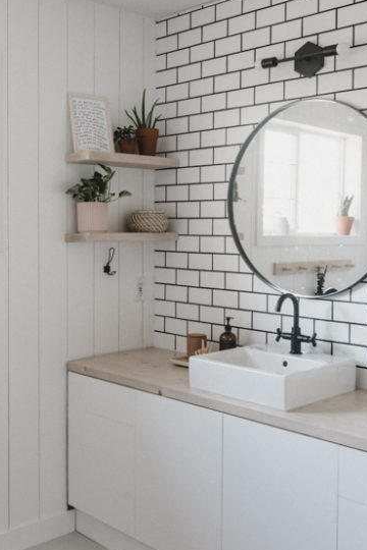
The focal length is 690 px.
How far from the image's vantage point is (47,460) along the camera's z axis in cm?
337

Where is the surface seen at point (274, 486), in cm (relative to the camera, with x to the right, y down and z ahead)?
(32, 76, 254)

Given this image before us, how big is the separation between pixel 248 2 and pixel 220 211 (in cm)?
101

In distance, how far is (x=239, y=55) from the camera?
10.9 ft

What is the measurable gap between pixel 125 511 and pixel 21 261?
1.23 m

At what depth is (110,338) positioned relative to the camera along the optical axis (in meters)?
3.61

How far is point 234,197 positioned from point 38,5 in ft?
4.26

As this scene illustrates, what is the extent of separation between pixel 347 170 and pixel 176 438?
1.32 metres

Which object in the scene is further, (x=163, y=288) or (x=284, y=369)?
(x=163, y=288)

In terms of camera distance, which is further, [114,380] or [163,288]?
[163,288]

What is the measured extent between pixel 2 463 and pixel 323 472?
155 cm

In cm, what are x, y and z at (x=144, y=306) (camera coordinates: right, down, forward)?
(-22, 17, 378)

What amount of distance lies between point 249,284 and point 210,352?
38 centimetres

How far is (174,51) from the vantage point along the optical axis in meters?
3.65

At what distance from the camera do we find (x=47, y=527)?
3.37 metres

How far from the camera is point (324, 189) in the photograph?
9.83ft

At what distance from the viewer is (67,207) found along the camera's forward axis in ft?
11.1

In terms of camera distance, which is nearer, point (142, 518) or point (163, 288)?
point (142, 518)

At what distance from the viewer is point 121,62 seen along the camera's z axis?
11.7ft

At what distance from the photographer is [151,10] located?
3.60 m

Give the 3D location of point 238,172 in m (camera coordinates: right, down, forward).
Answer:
(0.26, -0.49, 3.33)
